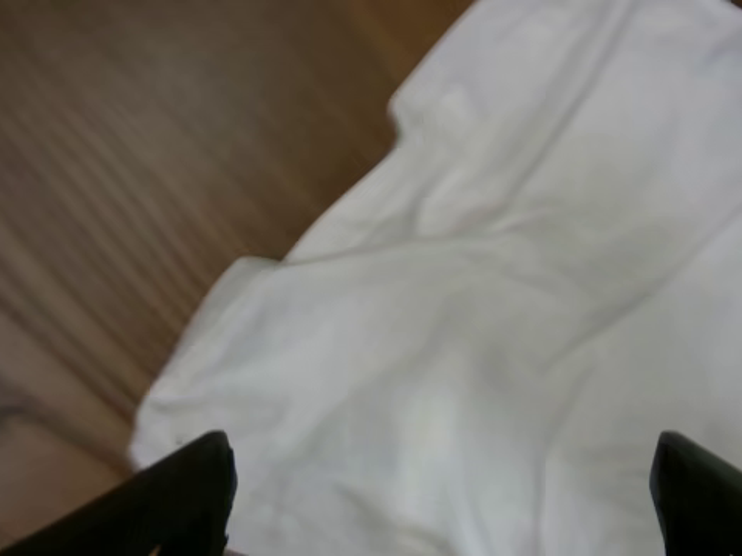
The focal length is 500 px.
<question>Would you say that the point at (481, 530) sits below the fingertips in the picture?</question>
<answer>yes</answer>
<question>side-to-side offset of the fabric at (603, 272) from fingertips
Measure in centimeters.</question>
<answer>10.1 right</answer>
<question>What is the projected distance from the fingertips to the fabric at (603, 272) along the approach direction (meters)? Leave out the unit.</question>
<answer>0.224</answer>
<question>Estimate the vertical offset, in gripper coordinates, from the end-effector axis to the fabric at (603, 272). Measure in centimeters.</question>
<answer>6.7 down</answer>
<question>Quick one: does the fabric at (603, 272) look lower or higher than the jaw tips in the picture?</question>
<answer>higher</answer>
